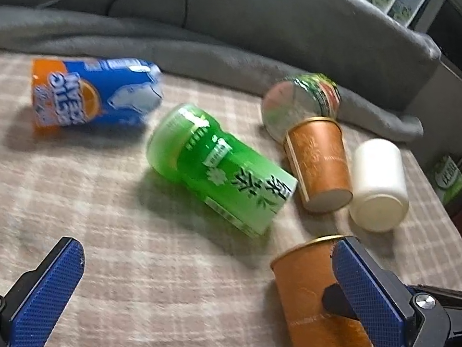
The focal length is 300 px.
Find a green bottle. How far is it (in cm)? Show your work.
Pixel: (189, 149)
Edges: (158, 125), (277, 212)
Span in the image = √((277 − 158)² + (212 − 125)²) = 147 px
Actual span ≈ 11.4 cm
Depth = focal length × actual span ÷ span in the image = 300 × 11.4 ÷ 147 = 23.3 cm
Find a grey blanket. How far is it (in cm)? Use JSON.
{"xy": [23, 30], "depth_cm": 30.7}
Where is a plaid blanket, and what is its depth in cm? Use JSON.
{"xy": [167, 346], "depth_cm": 16.2}
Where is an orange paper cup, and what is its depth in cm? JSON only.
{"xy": [325, 340], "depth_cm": 14.9}
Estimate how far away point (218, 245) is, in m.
0.233
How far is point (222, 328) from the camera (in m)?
0.183
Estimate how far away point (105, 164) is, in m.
0.255
